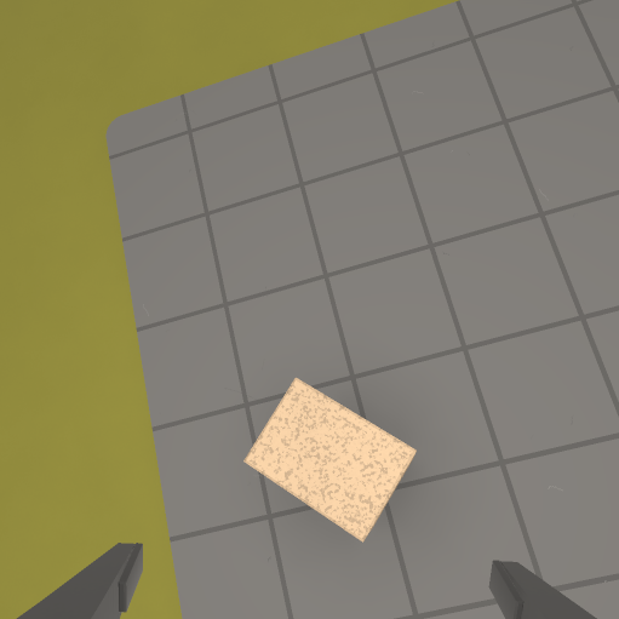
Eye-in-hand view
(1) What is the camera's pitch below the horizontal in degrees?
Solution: 71 degrees
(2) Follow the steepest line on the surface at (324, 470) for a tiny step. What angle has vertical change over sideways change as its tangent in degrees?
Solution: 0 degrees
